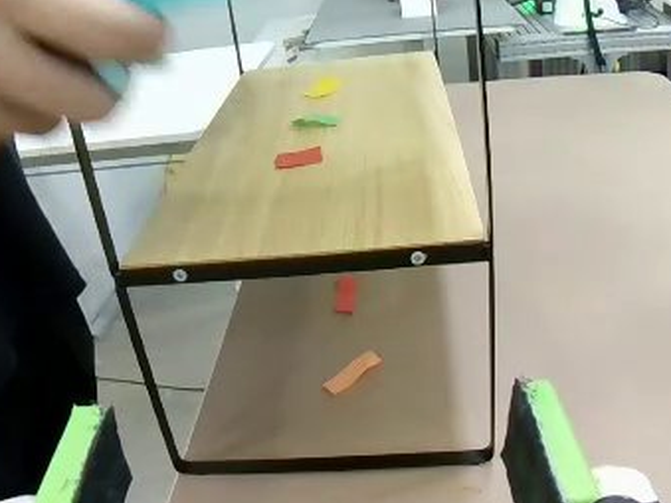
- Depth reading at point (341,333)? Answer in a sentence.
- I'd say 57.9 centimetres.
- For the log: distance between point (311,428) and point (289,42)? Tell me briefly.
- 209.0 centimetres
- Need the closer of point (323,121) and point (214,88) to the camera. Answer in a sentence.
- That would be point (323,121).
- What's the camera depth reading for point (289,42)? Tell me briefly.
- Approximately 239.5 centimetres.
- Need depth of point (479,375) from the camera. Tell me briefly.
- 51.6 centimetres, roughly.
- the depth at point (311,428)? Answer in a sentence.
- I'd estimate 48.5 centimetres.
